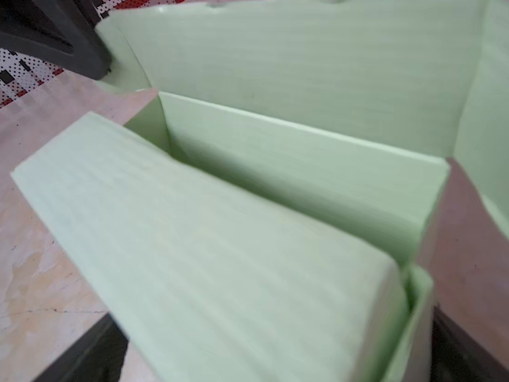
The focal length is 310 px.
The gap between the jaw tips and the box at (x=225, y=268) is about 4 cm.
